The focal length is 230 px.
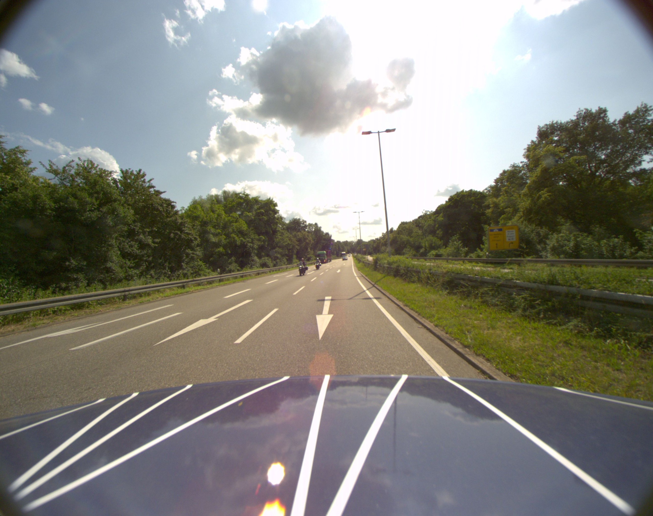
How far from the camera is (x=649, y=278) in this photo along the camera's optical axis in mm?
10230

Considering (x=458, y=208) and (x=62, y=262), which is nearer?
(x=62, y=262)

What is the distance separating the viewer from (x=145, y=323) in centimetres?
705

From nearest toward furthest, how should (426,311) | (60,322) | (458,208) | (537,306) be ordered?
(537,306) → (426,311) → (60,322) → (458,208)

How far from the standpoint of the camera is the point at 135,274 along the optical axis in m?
14.5

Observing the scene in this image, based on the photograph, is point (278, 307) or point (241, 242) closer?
point (278, 307)

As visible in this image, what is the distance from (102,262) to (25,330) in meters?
7.15

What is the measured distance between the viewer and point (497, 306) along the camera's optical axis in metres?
5.20

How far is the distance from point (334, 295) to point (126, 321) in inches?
294

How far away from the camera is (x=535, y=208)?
79.6ft

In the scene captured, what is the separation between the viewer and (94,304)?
31.4ft

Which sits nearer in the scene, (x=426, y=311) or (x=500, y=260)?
(x=426, y=311)

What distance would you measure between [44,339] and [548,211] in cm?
3613

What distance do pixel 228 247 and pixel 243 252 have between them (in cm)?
230

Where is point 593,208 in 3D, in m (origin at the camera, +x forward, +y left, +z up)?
(23.15, -26.85, 5.26)

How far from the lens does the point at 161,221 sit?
1796 centimetres

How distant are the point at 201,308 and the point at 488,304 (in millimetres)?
9408

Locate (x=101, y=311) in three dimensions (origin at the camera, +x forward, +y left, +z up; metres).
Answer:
(9.18, 9.06, -2.03)

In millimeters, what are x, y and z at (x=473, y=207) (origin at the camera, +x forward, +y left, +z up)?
(67663, -42975, 15702)

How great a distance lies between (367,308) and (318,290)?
488cm

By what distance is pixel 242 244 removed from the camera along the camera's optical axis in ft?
107

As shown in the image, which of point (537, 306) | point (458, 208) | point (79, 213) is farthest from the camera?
point (458, 208)

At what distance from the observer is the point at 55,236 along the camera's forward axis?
10.3 metres
